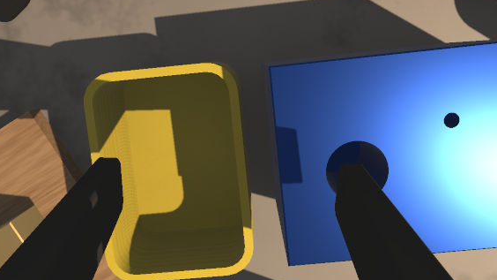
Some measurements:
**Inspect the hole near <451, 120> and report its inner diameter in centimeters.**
0.5 cm

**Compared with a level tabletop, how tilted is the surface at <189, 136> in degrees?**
0°

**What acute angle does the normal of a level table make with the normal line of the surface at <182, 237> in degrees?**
90°

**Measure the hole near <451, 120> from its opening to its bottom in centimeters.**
0.5 cm

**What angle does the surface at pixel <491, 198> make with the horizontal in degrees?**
0°

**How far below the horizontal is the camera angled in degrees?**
78°

